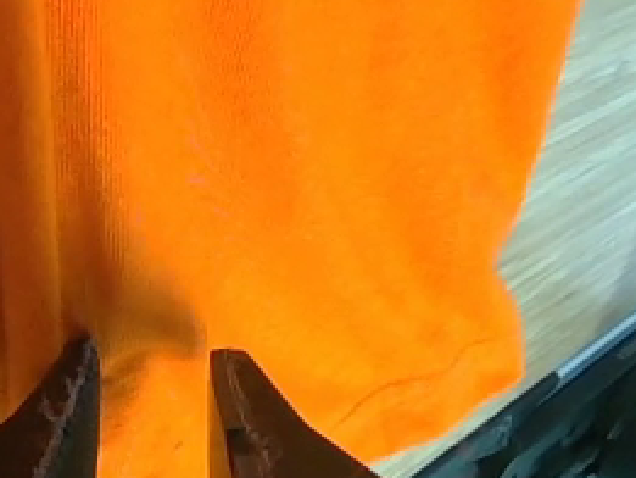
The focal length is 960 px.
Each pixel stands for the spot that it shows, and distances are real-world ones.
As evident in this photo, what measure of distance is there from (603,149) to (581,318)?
0.296 ft

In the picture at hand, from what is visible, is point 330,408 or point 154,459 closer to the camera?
point 154,459

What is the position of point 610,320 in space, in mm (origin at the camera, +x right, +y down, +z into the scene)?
(108, 31, 376)

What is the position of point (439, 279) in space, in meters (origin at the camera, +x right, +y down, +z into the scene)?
(0.026, 0.009, 0.214)

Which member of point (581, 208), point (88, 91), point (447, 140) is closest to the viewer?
point (88, 91)

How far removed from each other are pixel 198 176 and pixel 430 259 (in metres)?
0.077

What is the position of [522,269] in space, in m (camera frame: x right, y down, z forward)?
(0.056, 0.008, 0.277)

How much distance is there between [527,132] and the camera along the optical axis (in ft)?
0.683

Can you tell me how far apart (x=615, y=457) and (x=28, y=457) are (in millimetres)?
344

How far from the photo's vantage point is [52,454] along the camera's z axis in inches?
3.75

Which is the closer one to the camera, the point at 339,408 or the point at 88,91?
the point at 88,91

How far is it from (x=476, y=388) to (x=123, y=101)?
0.160 m

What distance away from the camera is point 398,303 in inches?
8.18

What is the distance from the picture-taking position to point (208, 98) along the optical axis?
13.6 cm

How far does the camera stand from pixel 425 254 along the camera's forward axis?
204 millimetres

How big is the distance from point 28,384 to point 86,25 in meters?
0.053

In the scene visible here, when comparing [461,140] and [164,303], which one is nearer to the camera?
[164,303]

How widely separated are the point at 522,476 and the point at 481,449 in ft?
0.119

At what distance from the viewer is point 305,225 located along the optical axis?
0.169m

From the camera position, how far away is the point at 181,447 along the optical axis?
17.6 centimetres

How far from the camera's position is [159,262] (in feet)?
0.475

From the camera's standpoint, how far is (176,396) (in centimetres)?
16.7

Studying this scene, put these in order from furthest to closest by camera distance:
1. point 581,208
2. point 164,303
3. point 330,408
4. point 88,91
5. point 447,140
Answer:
1. point 581,208
2. point 330,408
3. point 447,140
4. point 164,303
5. point 88,91
